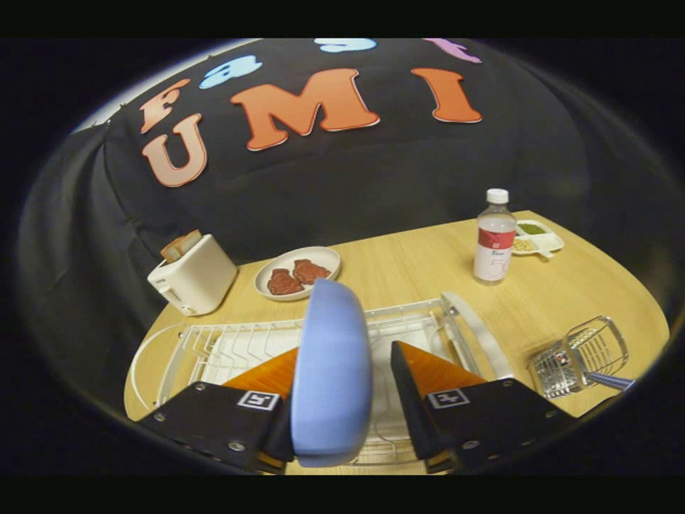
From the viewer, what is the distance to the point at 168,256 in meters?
0.42

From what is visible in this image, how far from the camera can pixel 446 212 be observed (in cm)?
60.3

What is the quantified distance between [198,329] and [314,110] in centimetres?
59.7

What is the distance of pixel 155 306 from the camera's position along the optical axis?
2.263 ft

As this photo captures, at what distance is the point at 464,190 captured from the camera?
56.6 centimetres

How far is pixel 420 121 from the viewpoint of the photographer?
46.9 cm

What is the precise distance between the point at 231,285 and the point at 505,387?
1.955 ft

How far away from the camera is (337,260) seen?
0.48 m

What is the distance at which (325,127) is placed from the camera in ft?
1.60

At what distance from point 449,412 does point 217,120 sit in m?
0.74

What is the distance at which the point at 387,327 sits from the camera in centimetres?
30.7

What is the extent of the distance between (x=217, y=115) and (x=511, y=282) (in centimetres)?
80.6

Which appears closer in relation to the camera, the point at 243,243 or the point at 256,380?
the point at 256,380

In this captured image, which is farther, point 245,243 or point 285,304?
point 245,243

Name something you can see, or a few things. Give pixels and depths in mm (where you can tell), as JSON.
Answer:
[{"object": "dish rack", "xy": [227, 343]}, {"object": "plate", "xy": [332, 371], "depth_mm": 95}, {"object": "basket", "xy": [580, 357]}]

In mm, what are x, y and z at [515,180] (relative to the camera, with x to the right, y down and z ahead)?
(523, -274, 531)

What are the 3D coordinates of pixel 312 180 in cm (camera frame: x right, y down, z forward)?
(-7.9, -22.8, 57.3)

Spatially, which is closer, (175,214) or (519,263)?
(519,263)
